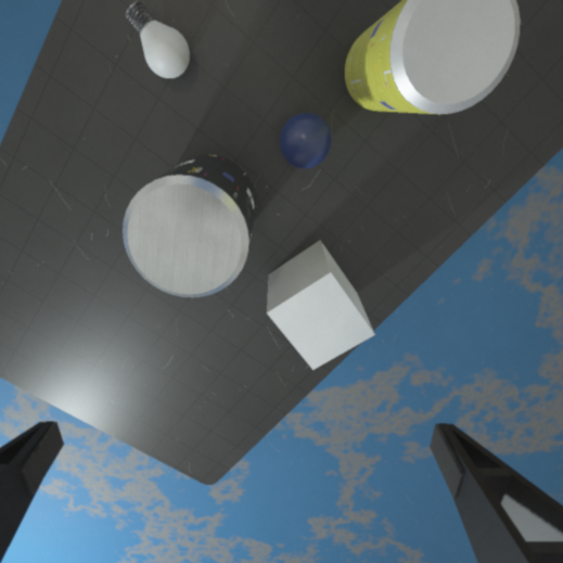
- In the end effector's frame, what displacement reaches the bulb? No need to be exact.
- 7 centimetres left, 11 centimetres up, 22 centimetres forward
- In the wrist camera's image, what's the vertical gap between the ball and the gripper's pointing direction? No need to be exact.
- 6 centimetres up
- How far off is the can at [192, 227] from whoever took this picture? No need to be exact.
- 23 centimetres
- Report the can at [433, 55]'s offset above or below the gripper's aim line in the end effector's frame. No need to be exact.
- 10 centimetres up
